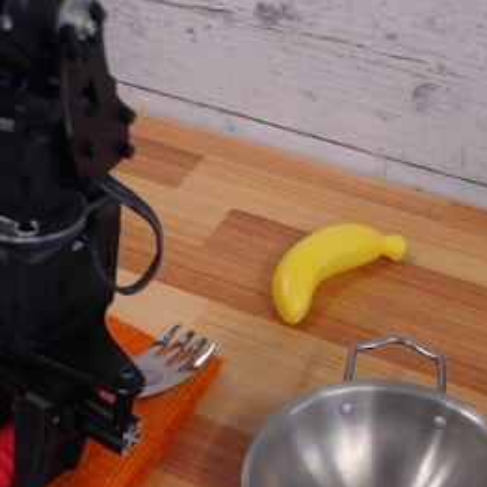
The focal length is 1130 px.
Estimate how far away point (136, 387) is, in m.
0.356
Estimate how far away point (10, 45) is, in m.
0.279
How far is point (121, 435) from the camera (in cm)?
36.5
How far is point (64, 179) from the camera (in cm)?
33.9
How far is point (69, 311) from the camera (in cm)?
37.5
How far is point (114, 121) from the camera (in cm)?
34.1
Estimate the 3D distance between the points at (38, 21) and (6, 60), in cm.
2.0
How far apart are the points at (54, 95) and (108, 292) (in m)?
0.080
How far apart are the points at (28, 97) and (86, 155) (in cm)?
2.5
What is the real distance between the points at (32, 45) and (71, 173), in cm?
5.5
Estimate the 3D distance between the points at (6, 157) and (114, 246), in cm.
6.3
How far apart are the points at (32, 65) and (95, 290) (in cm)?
10.5
